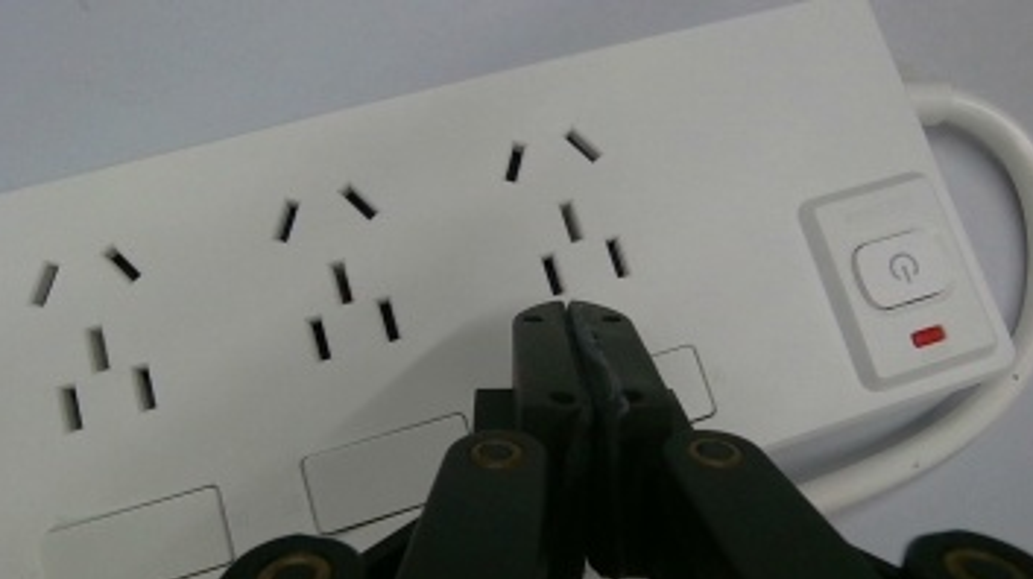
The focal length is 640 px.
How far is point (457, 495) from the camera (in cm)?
6.6
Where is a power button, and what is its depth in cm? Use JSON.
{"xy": [899, 261], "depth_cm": 12.0}
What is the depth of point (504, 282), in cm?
11.8
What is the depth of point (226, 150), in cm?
12.0
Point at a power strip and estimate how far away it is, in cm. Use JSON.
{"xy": [206, 334], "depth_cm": 11.4}
